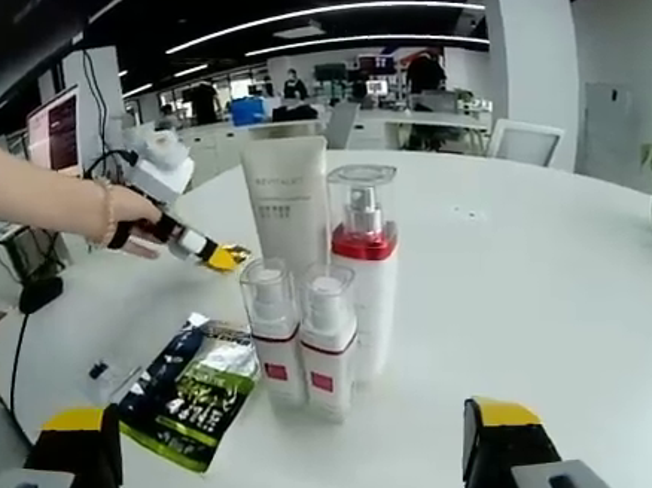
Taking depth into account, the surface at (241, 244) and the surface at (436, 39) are 590.2 centimetres apart.
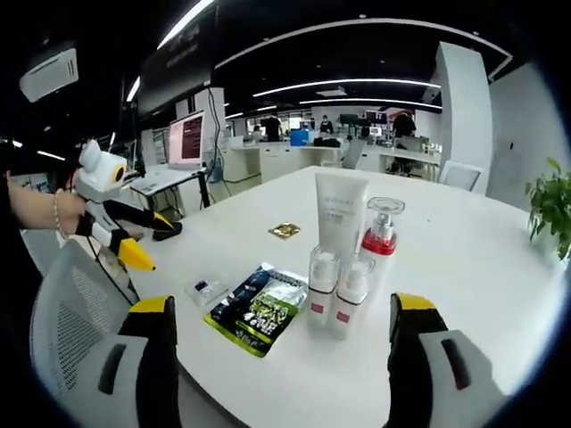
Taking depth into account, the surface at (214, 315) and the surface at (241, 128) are 570.2 centimetres apart.
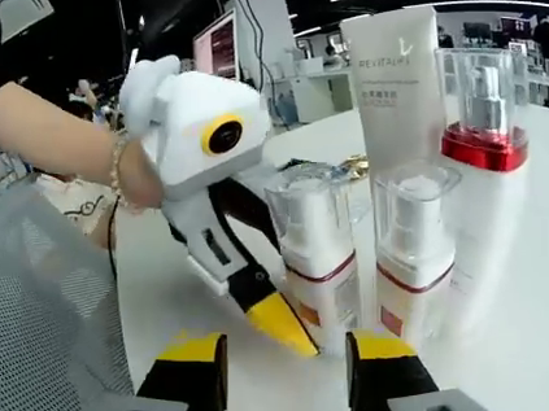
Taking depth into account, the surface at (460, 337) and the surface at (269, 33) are 490.2 centimetres apart.
